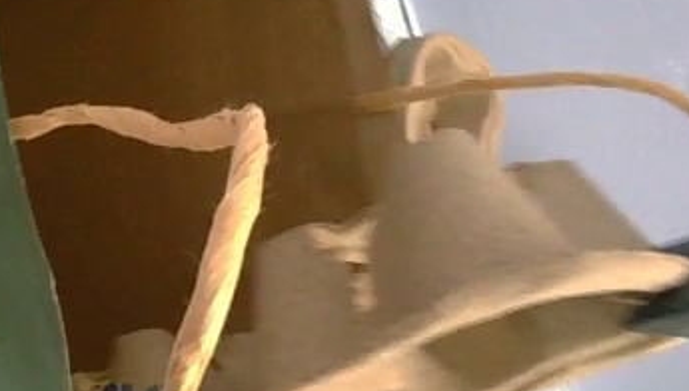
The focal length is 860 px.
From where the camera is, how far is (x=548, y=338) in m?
0.193

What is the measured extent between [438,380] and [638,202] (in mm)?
604

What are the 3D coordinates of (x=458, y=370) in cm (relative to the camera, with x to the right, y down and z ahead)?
(2.6, 4.2, 21.0)

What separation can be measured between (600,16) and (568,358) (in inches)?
22.80

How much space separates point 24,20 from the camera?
31.0cm

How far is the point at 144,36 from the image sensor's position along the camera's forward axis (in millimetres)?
296

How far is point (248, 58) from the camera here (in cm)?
27.7

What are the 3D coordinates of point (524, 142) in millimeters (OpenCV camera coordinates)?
(152, -44, 815)

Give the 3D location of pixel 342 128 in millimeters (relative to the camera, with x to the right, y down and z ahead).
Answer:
(-2, -20, 267)

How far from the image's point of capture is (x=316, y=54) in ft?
0.871

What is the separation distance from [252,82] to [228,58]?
1.2 cm

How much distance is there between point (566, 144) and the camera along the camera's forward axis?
0.792 meters

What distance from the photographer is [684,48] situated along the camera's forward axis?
2.313 ft

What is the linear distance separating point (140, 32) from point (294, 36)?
0.204 ft

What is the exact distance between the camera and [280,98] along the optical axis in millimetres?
275

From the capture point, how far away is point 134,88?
11.99 inches
